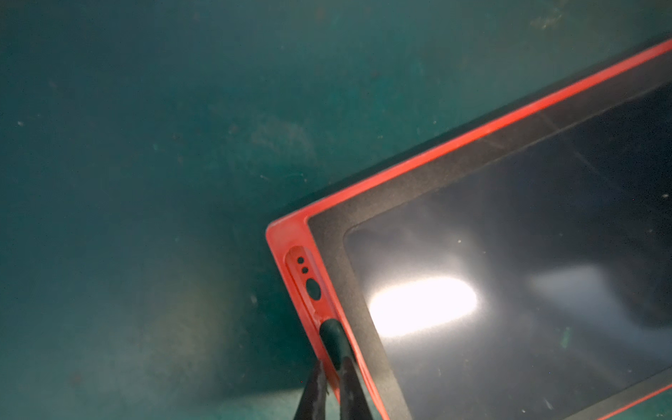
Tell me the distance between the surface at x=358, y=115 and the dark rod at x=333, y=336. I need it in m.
0.076 meters

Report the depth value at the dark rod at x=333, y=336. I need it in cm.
Roughly 8.9 centimeters.

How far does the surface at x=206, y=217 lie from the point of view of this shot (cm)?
Close to 8.2 centimeters.

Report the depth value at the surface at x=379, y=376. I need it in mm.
Its depth is about 95 millimeters.

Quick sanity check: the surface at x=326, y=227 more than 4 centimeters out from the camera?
Yes.

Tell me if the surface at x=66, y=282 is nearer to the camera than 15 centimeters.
Yes.

